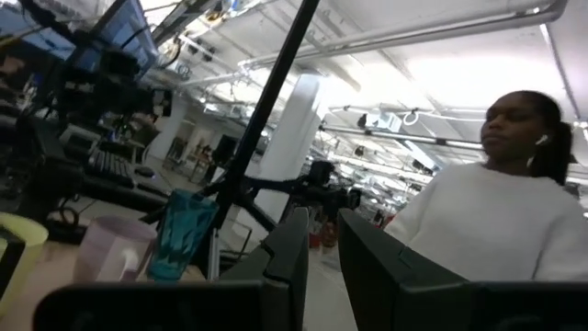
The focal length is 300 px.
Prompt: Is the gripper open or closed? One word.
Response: Open

Prompt: the purple mug at column 116, row 248 further than 0.6 ft from cam
Response: yes

Prompt: For the log: distance between the purple mug at column 116, row 248 and the teal cup at column 176, row 233, in feet?
Response: They're about 0.5 ft apart.

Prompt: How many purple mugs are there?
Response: There is one purple mug.

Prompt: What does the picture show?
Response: A tilted view of a large workspace with a black gripper in front, a purple mug and a teal object at the left, and a person in a white sweater at the right.

